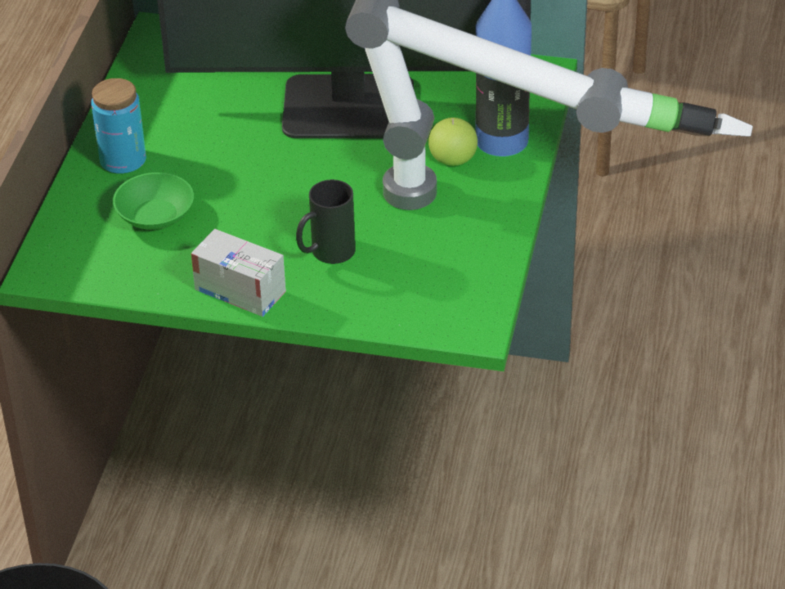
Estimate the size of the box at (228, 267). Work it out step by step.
Real size ≈ 15.4 cm
Edges: (191, 253), (284, 290)
Size in the image = √((284 - 191)² + (290 - 253)²) = 100 px
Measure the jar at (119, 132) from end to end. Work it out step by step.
Real size ≈ 15.9 cm
Edges: (111, 78), (125, 173)
Size in the image = √((125 - 111)² + (173 - 78)²) = 96 px
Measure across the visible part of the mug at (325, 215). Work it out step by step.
Real size ≈ 12.9 cm
Edges: (325, 180), (325, 263)
Size in the image = 263 - 180 = 83 px
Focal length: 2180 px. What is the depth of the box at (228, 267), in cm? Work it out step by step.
Depth = focal length · real size / size in the image = 2180 · 15.4 / 100 = 335.7 cm
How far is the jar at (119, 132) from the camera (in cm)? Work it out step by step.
Depth = focal length · real size / size in the image = 2180 · 15.9 / 96 = 361.1 cm
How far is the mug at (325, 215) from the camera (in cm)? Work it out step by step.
Depth = focal length · real size / size in the image = 2180 · 12.9 / 83 = 338.8 cm
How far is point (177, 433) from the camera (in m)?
4.17
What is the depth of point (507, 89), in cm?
351.4
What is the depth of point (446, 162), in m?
3.56
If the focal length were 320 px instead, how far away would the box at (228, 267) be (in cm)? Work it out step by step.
Depth = focal length · real size / size in the image = 320 · 15.4 / 100 = 49.3 cm
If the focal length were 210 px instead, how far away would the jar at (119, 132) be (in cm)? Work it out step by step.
Depth = focal length · real size / size in the image = 210 · 15.9 / 96 = 34.8 cm
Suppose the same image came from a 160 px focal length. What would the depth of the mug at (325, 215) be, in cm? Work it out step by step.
Depth = focal length · real size / size in the image = 160 · 12.9 / 83 = 24.9 cm
